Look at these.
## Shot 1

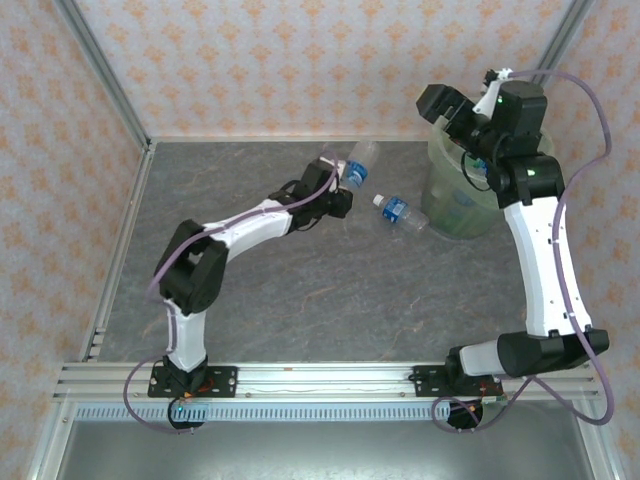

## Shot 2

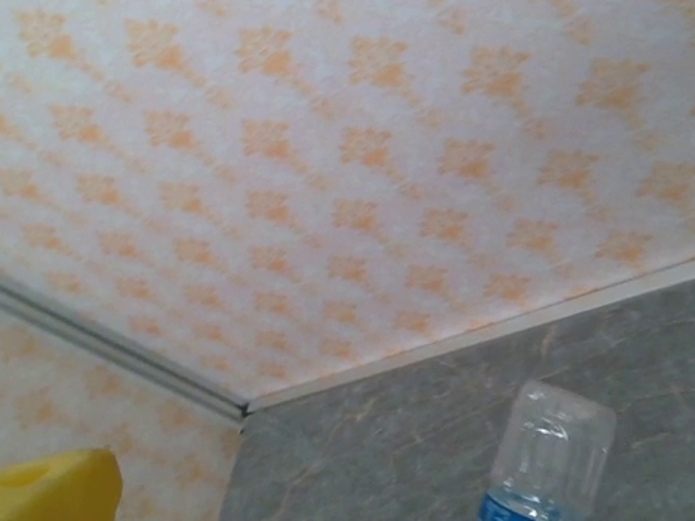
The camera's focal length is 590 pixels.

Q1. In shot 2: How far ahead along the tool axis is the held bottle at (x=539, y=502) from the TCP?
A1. That'd be 0.178 meters.

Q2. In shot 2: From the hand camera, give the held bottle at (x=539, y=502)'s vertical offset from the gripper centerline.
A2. Estimate: 0.207 meters down.

